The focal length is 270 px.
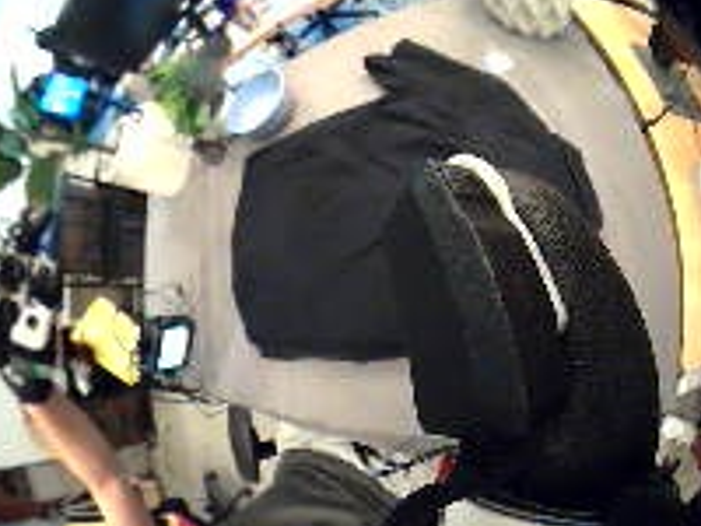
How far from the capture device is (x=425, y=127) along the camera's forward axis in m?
0.357

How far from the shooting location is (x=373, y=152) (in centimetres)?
39.4

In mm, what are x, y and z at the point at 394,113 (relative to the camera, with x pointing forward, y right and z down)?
(374, 70, -216)

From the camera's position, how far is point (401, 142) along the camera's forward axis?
372 mm

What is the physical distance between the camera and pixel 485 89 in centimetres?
31.5

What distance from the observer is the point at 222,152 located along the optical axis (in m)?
0.580

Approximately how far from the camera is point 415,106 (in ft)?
1.170

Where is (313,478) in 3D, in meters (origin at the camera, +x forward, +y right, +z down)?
(0.514, -0.065, 0.505)

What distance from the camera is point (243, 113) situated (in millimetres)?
506

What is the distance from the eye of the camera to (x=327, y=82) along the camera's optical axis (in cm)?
45.7

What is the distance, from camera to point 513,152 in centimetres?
29.5
